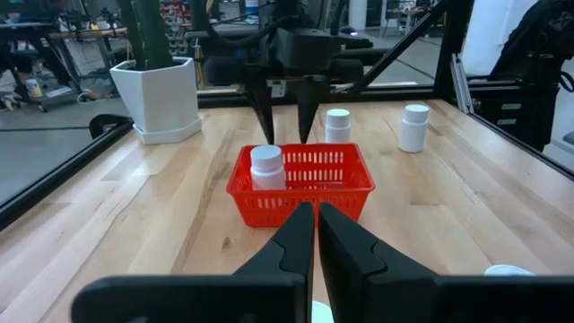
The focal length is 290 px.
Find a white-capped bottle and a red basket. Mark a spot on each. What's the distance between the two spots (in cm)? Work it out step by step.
White-capped bottle: pixel (337, 126), depth ~ 45.2 cm
Red basket: pixel (327, 176), depth ~ 40.5 cm
Difference in the image plane ~ 7.8 cm
Depth difference = 45.2 - 40.5 = 4.7 cm
Distance = sqrt(difference in the image plane**2 + depth difference**2) = sqrt(7.8**2 + 4.7**2) = 9.1 cm
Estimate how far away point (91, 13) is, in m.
3.25
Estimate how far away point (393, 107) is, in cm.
69.8
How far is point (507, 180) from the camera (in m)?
0.41
